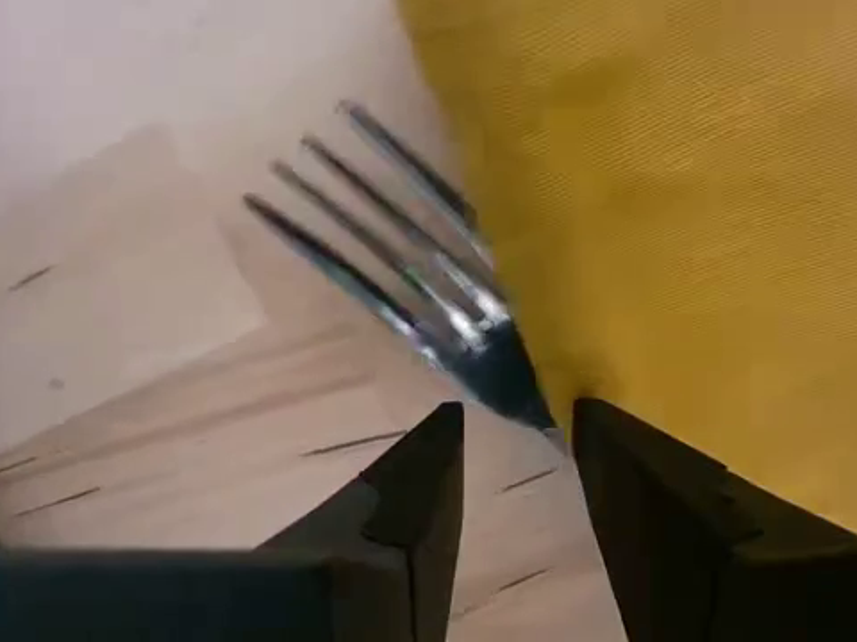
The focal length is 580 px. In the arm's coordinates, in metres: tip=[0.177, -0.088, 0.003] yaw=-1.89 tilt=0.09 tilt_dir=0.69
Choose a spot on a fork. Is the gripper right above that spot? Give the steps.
Fork: at (411, 284)
Where the gripper would land: (521, 407)
Error right in the image ≈ -0.022 m
Error up in the image ≈ 0.025 m
Image right, in the arm's axes = (cos(yaw), sin(yaw)) = (cos(-1.89), sin(-1.89)) = (-0.314, -0.949)
Image up, in the arm's axes = (-sin(yaw), cos(yaw)) = (0.949, -0.314)
Move = error right × image right + error up × image up = -0.022 × (-0.314, -0.949) + 0.025 × (0.949, -0.314) = (0.031, 0.013) m
Goal = tip + move = (0.177, -0.088) + (0.031, 0.013) = (0.208, -0.075) m
Length of the move = √(0.031² + 0.013²) = 0.034 m
Lined up (within 0.02 m)? 0.034 ≥ 0.02, so no
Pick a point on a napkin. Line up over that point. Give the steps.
Napkin: at (750, 232)
Where the gripper would land: (521, 407)
Error right in the image ≈ 0.039 m
Error up in the image ≈ 0.036 m
Image right, in the arm's axes = (cos(yaw), sin(yaw)) = (cos(-1.89), sin(-1.89)) = (-0.314, -0.949)
Image up, in the arm's axes = (-sin(yaw), cos(yaw)) = (0.949, -0.314)
Move = error right × image right + error up × image up = 0.039 × (-0.314, -0.949) + 0.036 × (0.949, -0.314) = (0.022, -0.048) m
Goal = tip + move = (0.177, -0.088) + (0.022, -0.048) = (0.199, -0.136) m
Length of the move = √(0.022² + (-0.048)²) = 0.053 m
Lined up already (within 0.02 m)? 0.053 ≥ 0.02, so no
